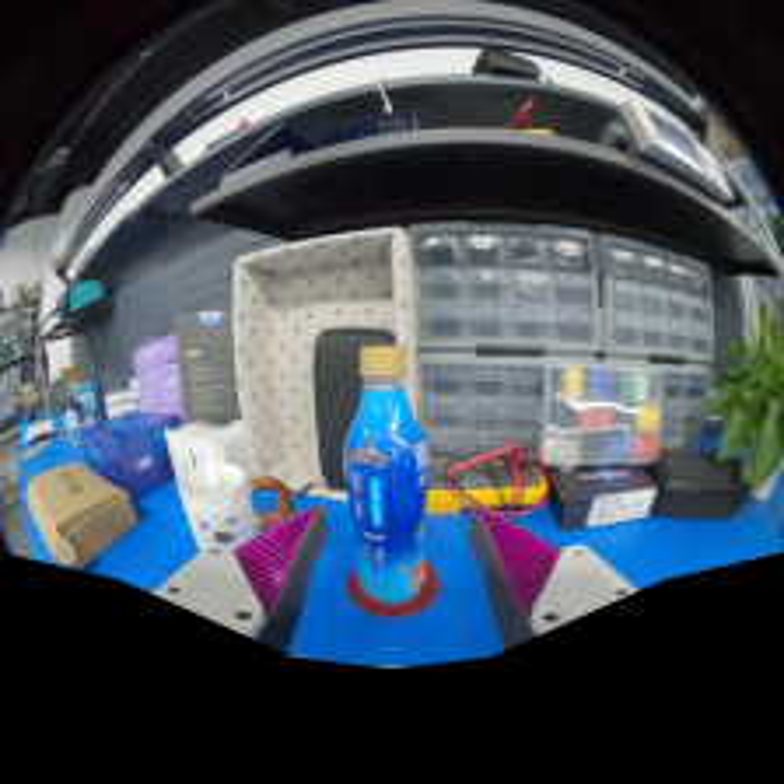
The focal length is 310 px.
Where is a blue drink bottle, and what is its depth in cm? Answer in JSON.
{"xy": [386, 470], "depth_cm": 19.0}
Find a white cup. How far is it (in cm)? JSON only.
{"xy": [218, 502], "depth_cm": 23.8}
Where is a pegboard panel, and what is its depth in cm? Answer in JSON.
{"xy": [201, 285], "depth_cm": 73.4}
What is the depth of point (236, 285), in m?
0.382
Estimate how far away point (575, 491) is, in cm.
29.6
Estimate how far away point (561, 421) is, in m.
0.348
